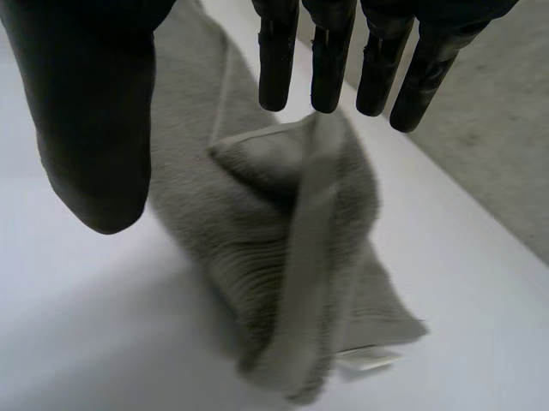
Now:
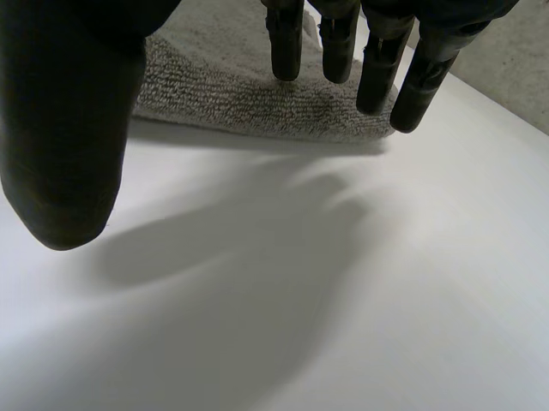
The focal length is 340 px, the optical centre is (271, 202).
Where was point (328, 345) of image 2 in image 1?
[147, 326]
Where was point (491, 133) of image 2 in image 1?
[393, 170]
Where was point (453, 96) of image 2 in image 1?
[371, 134]
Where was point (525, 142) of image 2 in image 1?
[423, 182]
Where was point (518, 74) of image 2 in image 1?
[432, 122]
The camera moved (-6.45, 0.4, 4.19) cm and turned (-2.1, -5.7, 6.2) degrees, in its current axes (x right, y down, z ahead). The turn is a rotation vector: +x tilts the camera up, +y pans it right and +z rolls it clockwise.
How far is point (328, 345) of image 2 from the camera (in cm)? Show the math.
Match in image 1: (147, 326)
Lens distortion: small
With the camera's turn undone = (147, 326) rotated by (2.1, 5.7, -6.2) degrees = (198, 319)
Parallax in x = 198 − 328 = -130 px
Pixels from centre = 198 − 271 = -73 px
Depth = (focal length × move right − pixels from centre × move ahead) ÷ parallax = (340 × (-6.45) − (-73) × 4.19) ÷ (-130) = (-2193 − (-305.87)) ÷ (-130) = -1887.13 ÷ (-130) = 14.5 cm
